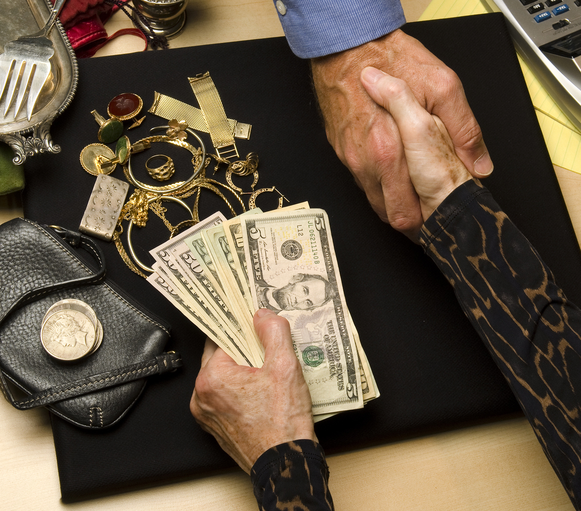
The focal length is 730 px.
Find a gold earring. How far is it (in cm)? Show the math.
Location: (243, 170)
Edge pixels: (229, 184), (257, 157)
Span in pixels = √((257 − 229)² + (184 − 157)²) = 39 px
Actual span ≈ 3.2 cm
Distance = focal length × actual span ÷ span in pixels = 730 × 3.2 ÷ 39 = 59.9 cm
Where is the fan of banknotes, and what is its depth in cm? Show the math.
Location: (275, 283)
Edge pixels: (189, 228), (378, 391)
Span in pixels = √((378 − 189)² + (391 − 228)²) = 250 px
Actual span ≈ 18.8 cm
Distance = focal length × actual span ÷ span in pixels = 730 × 18.8 ÷ 250 = 54.9 cm
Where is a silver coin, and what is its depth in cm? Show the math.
Location: (68, 334)
Edge pixels: (40, 335), (97, 334)
Span in pixels = √((97 − 40)² + (335 − 334)²) = 57 px
Actual span ≈ 4.1 cm
Distance = focal length × actual span ÷ span in pixels = 730 × 4.1 ÷ 57 = 52.5 cm
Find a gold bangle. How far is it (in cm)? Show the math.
Location: (176, 184)
Edge pixels: (131, 183), (205, 148)
Span in pixels = √((205 − 131)² + (183 − 148)²) = 82 px
Actual span ≈ 6.5 cm
Distance = focal length × actual span ÷ span in pixels = 730 × 6.5 ÷ 82 = 57.9 cm
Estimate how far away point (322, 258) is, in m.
0.560
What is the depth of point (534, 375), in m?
0.491
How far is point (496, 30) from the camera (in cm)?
65.2
